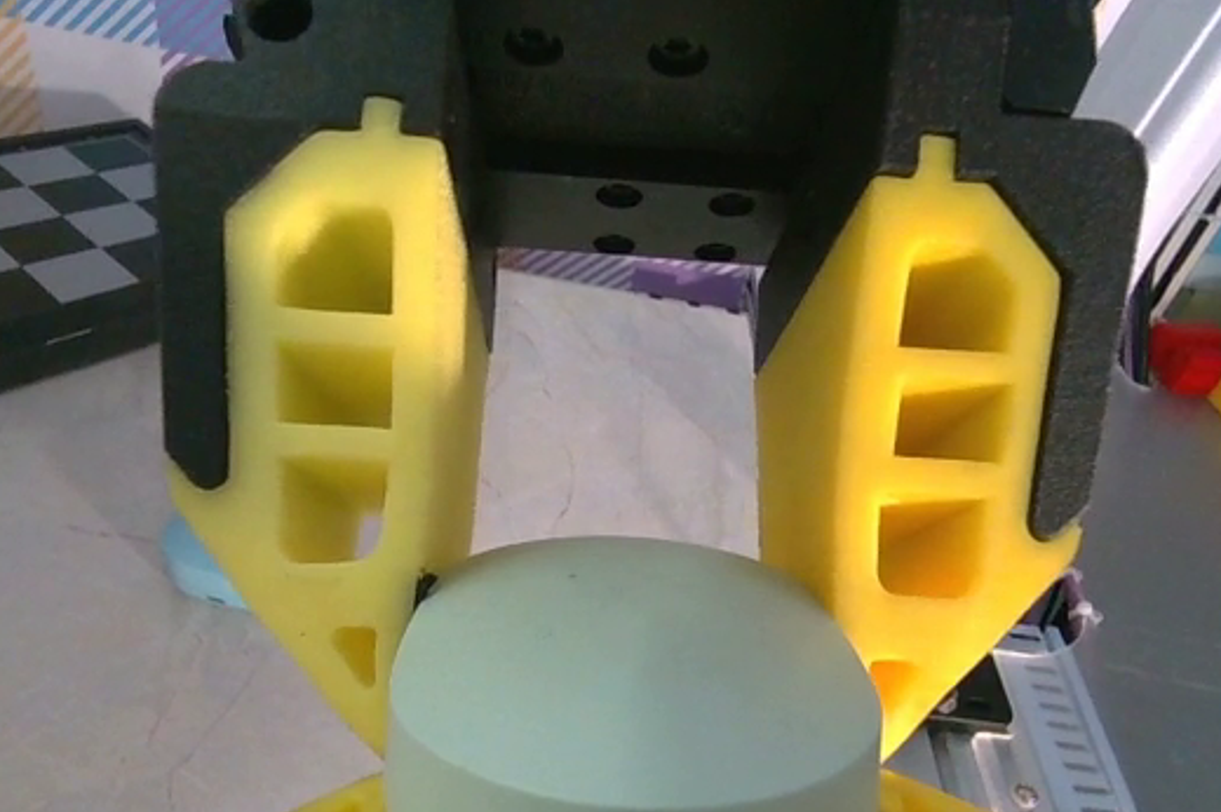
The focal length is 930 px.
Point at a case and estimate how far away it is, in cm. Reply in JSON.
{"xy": [625, 785], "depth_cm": 5.8}
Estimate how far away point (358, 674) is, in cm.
8.9
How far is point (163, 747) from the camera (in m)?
0.333
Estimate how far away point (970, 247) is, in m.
0.084
